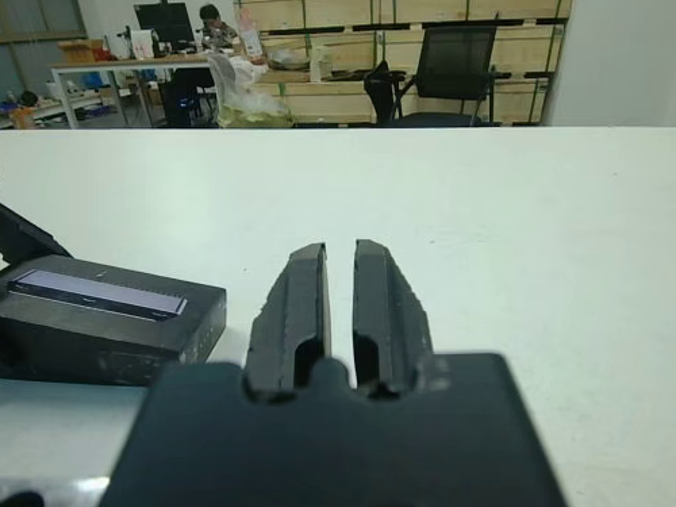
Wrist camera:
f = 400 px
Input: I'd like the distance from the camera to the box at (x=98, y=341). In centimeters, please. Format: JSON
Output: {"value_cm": 18.1}
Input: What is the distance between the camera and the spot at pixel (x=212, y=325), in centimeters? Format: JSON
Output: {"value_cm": 21.0}
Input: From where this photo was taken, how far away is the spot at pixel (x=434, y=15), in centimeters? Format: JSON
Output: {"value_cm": 233.2}
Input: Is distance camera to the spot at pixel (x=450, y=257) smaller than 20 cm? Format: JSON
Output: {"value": false}
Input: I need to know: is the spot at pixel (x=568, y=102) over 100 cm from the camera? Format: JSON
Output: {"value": true}
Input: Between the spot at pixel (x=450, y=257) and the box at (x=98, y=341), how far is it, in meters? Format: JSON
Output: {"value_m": 0.220}
